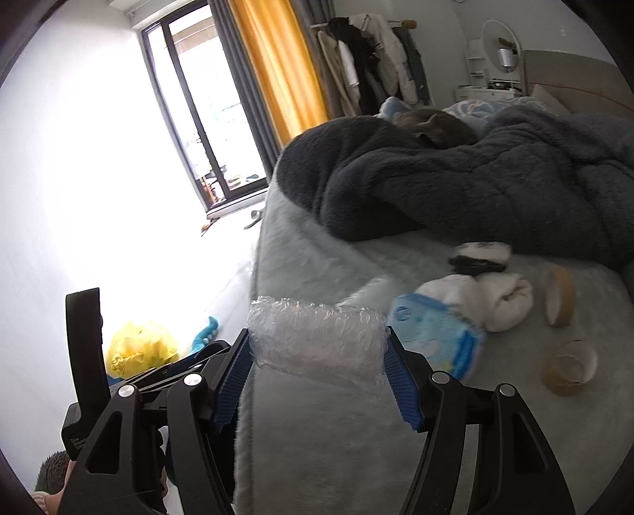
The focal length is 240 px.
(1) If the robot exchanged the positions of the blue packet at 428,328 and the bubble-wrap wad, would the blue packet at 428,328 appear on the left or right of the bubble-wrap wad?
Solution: left
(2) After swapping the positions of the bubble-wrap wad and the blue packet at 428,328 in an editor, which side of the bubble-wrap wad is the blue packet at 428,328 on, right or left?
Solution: left
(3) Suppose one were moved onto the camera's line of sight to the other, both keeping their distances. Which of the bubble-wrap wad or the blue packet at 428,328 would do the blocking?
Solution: the bubble-wrap wad
